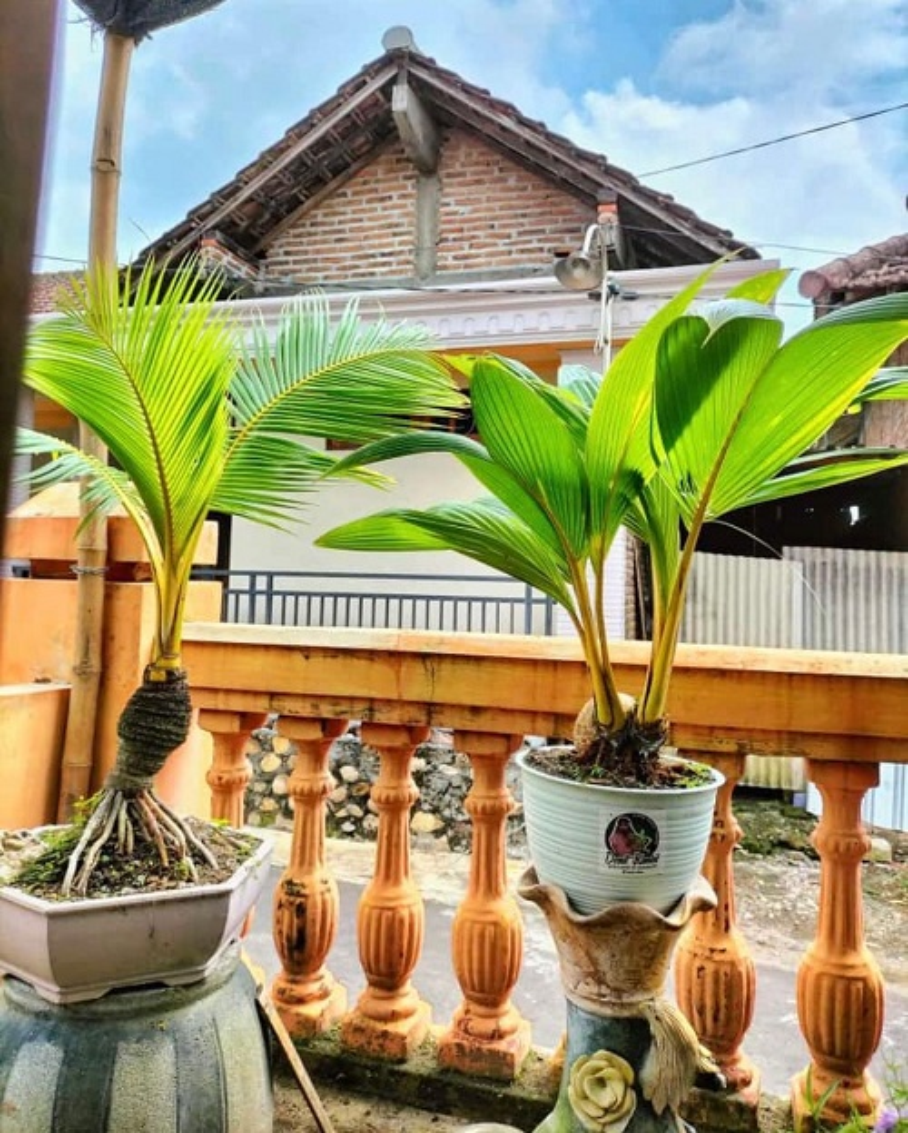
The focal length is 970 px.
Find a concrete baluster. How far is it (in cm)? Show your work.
Location: (839, 963)
Edges: (836, 1123), (843, 763)
Size in pixels = sqrt((843 - 836)**2 + (1123 - 763)**2) = 360 px
Real size ~ 50.1 cm
Depth = focal length * real size / size in pixels = 970 * 50.1 / 360 = 135.0 cm
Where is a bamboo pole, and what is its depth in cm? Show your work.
Location: (91, 445)
Edges: (64, 821), (113, 37)
Size in pixels = sqrt((113 - 64)**2 + (821 - 37)**2) = 786 px
Real size ~ 146.1 cm
Depth = focal length * real size / size in pixels = 970 * 146.1 / 786 = 180.3 cm
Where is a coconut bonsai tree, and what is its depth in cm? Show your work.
Location: (198, 467)
Edges: (84, 892), (215, 282)
Size in pixels = sqrt((215 - 84)**2 + (892 - 282)**2) = 624 px
Real size ~ 88.0 cm
Depth = focal length * real size / size in pixels = 970 * 88.0 / 624 = 136.8 cm
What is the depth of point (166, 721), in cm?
133.4
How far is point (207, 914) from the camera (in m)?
1.24
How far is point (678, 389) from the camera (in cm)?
99.7
